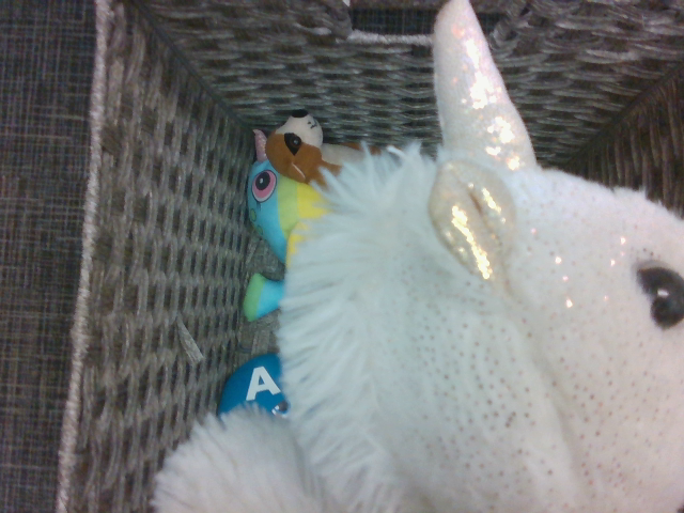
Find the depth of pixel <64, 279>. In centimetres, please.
44.8 cm
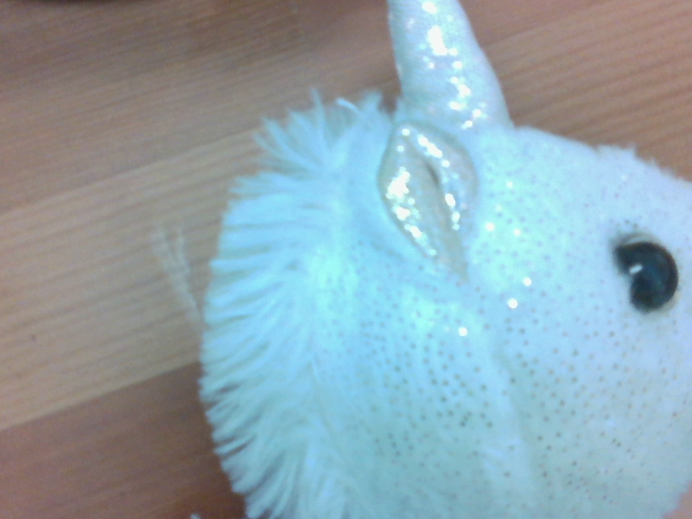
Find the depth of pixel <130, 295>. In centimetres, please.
15.9 cm
